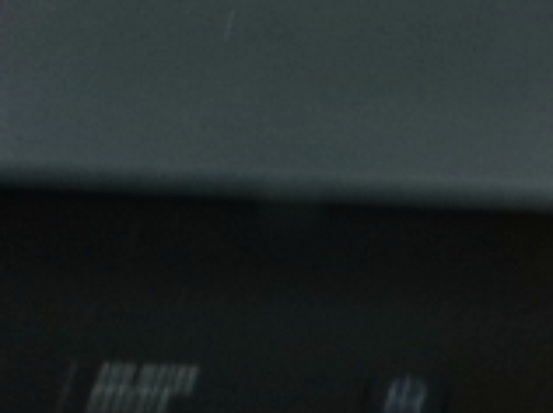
**Question:** What's the distance from my viewpoint to the spot at pixel x=85, y=68? In millimeters, please.
**Answer:** About 195 mm.

**Question:** Where along the depth axis is the spot at pixel x=495, y=92, counting from the camera? In millimeters, please.
**Answer:** About 188 mm.

**Question:** Taking depth into account, what's the distance between the spot at pixel x=43, y=103 and the spot at pixel x=85, y=68? In millimeters, please.
**Answer:** About 10 mm.

